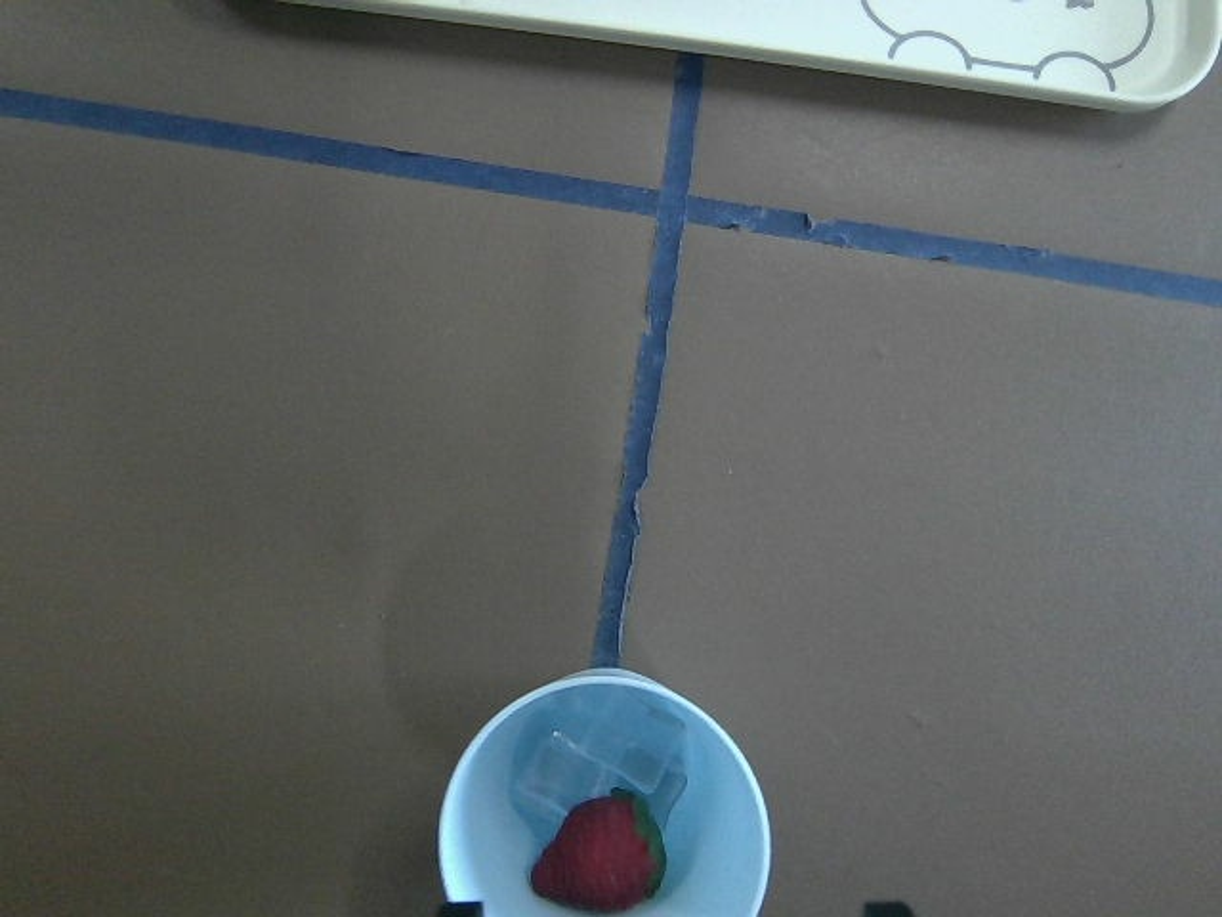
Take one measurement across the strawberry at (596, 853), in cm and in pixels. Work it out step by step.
Actual size ≈ 3.5 cm
Edge pixels: (543, 853), (661, 853)
Size in the image = 661 − 543 = 118 px
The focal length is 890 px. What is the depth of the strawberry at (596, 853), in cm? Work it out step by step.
Depth = focal length × actual size ÷ size in the image = 890 × 3.5 ÷ 118 = 26.4 cm
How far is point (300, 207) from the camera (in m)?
0.306
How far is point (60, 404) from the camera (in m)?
0.295
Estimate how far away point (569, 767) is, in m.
0.279
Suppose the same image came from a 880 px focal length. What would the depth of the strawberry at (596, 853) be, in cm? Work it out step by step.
Depth = focal length × actual size ÷ size in the image = 880 × 3.5 ÷ 118 = 26.1 cm
